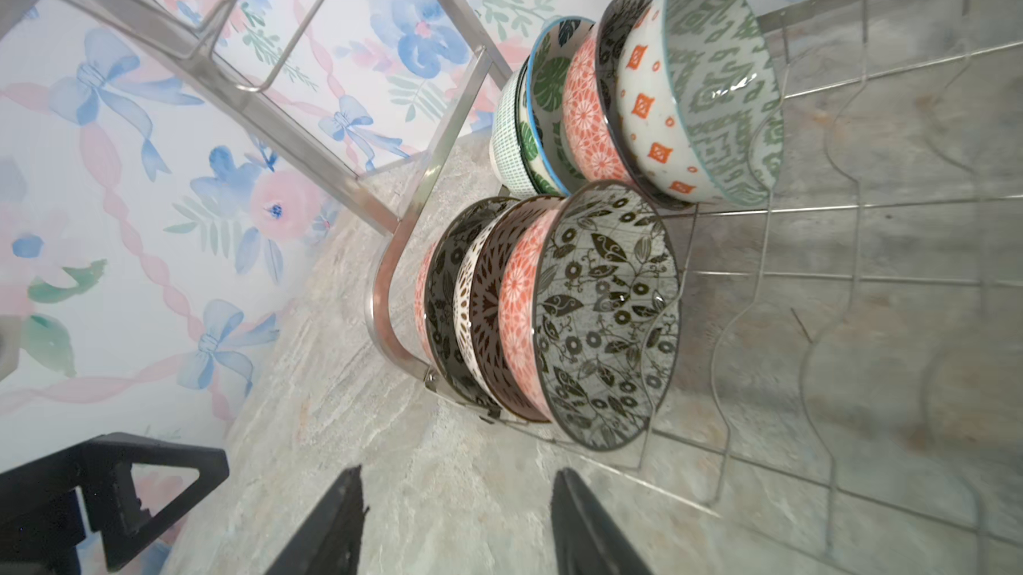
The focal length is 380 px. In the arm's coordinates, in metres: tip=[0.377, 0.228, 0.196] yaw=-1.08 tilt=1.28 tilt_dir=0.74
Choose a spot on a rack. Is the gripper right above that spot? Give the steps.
Rack: at (180, 45)
Where the gripper would land: (671, 564)
Gap right in the image ≈ -0.069 m
Gap up in the image ≈ 0.159 m
Image right, in the arm's axes = (cos(yaw), sin(yaw)) = (cos(-1.08), sin(-1.08)) = (0.471, -0.882)
Image up, in the arm's axes = (-sin(yaw), cos(yaw)) = (0.882, 0.471)
Move = gap right × image right + gap up × image up = -0.069 × (0.471, -0.882) + 0.159 × (0.882, 0.471) = (0.108, 0.136) m
Target = tip + move = (0.377, 0.228) + (0.108, 0.136) = (0.485, 0.364) m
Distance to move = √(0.108² + 0.136²) = 0.174 m
Lined up (within 0.02 m)? 0.174 ≥ 0.02, so no
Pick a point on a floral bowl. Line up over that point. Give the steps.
Floral bowl: at (698, 90)
Where the gripper would land: (671, 564)
Gap right in the image ≈ 0.119 m
Gap up in the image ≈ 0.218 m
Image right, in the arm's axes = (cos(yaw), sin(yaw)) = (cos(-1.08), sin(-1.08)) = (0.471, -0.882)
Image up, in the arm's axes = (-sin(yaw), cos(yaw)) = (0.882, 0.471)
Move = gap right × image right + gap up × image up = 0.119 × (0.471, -0.882) + 0.218 × (0.882, 0.471) = (0.248, -0.002) m
Target = tip + move = (0.377, 0.228) + (0.248, -0.002) = (0.625, 0.226) m
Distance to move = √(0.248² + (-0.002)²) = 0.248 m
Lined up before the move (within 0.02 m)? 0.248 ≥ 0.02, so no
